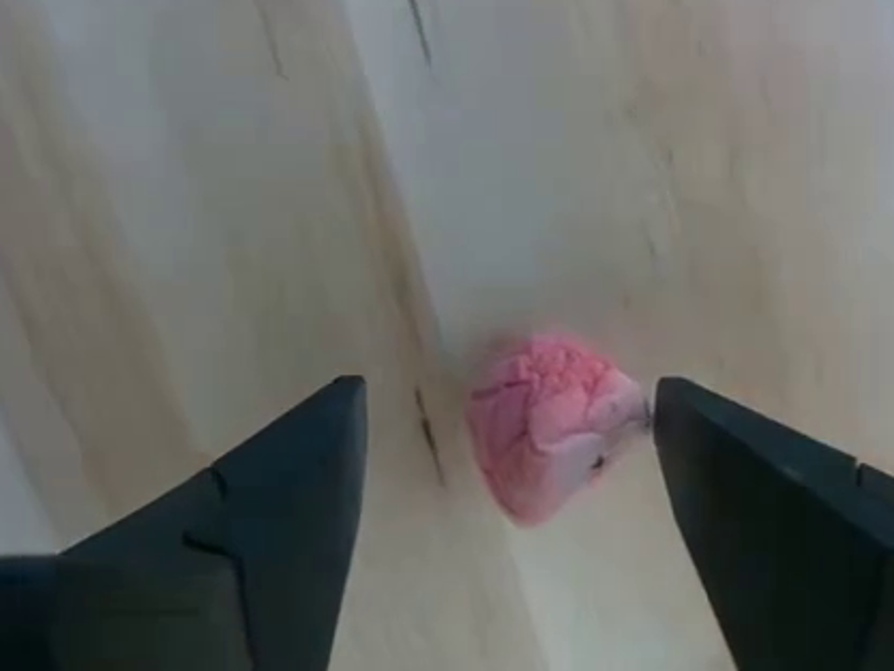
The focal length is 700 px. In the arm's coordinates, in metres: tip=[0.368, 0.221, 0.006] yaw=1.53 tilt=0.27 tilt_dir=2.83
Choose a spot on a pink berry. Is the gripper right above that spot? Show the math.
Pink berry: pixel (547, 425)
Going straight down, the gripper lands at: (532, 404)
Offset right in the image ≈ 0.002 m
Offset up in the image ≈ -0.003 m
Image right, in the arm's axes = (cos(yaw), sin(yaw)) = (cos(1.53), sin(1.53)) = (0.041, 0.999)
Image up, in the arm's axes = (-sin(yaw), cos(yaw)) = (-0.999, 0.041)
Move = offset right · image right + offset up · image up = 0.002 · (0.041, 0.999) + (-0.003) · (-0.999, 0.041) = (0.003, 0.002) m
New position = tip + move = (0.368, 0.221) + (0.003, 0.002) = (0.371, 0.223) m
Distance to move = √(0.003² + 0.002²) = 0.004 m
Lined up (within 0.02 m)? 0.004 < 0.02, so yes
